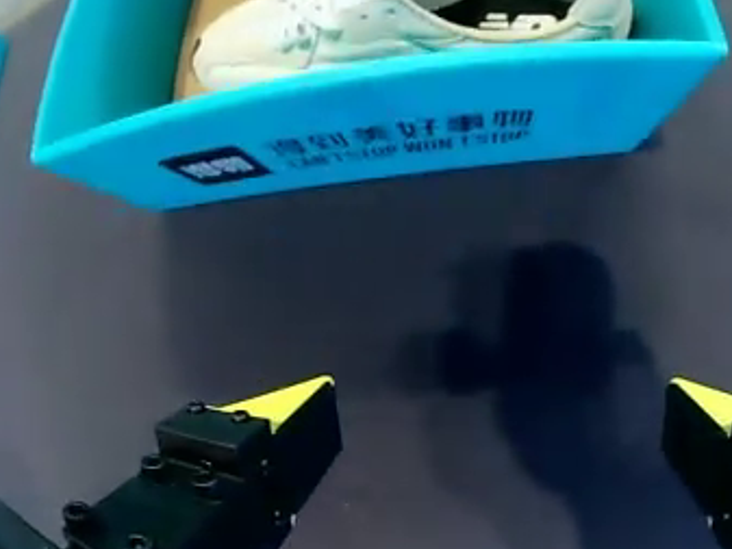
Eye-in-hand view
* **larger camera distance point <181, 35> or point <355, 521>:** point <181, 35>
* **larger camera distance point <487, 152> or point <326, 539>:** point <326, 539>
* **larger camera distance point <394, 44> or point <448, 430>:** point <448, 430>
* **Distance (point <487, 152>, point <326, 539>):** 29.7 cm
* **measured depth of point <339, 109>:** 19.4 cm
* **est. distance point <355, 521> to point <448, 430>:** 10.2 cm
